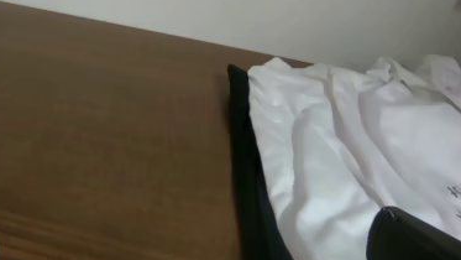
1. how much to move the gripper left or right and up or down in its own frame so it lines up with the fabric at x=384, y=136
right 0.20 m; down 0.15 m
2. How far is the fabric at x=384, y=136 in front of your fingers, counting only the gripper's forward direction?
0.26 m
